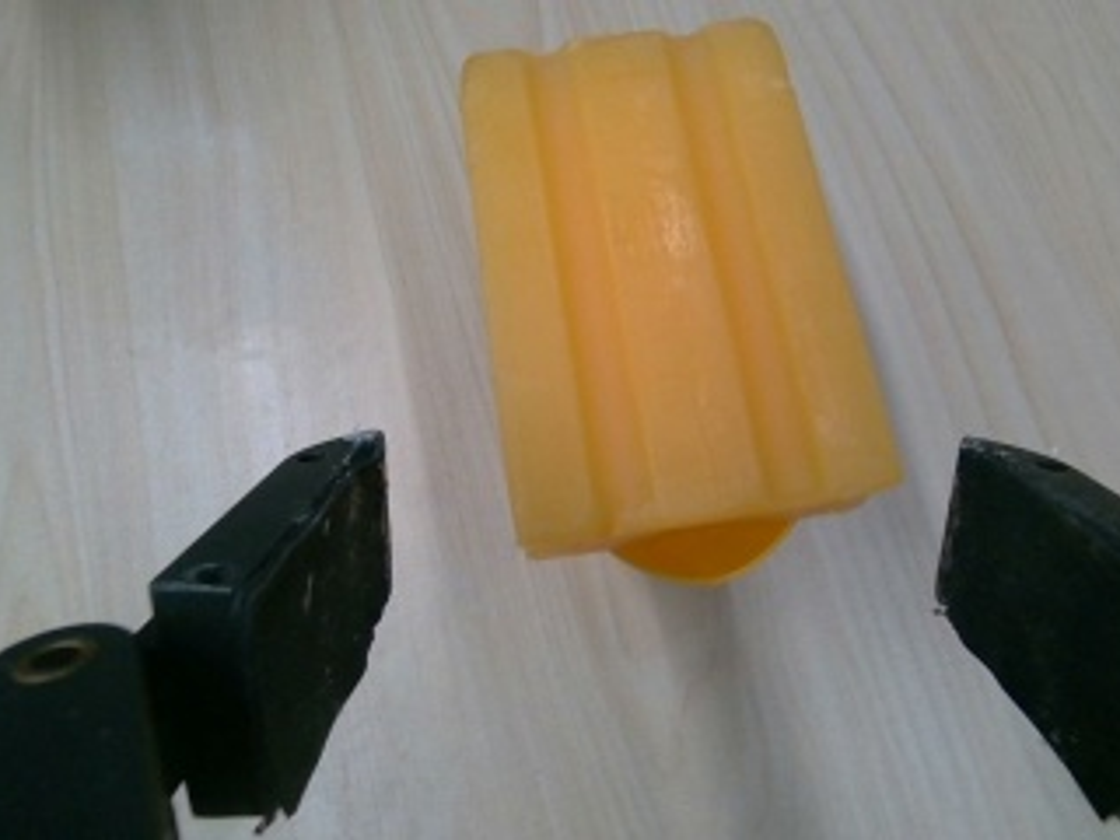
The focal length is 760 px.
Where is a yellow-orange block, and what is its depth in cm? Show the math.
Pixel: (698, 428)
Endpoints: (491, 332), (844, 283)
Apparent size = √((844 − 491)² + (332 − 283)²) = 356 px
Physical size ≈ 6.9 cm
Depth = focal length × physical size ÷ apparent size = 760 × 6.9 ÷ 356 = 14.7 cm
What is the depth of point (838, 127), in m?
0.260
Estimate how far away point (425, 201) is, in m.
0.254
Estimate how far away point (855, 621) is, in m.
0.212
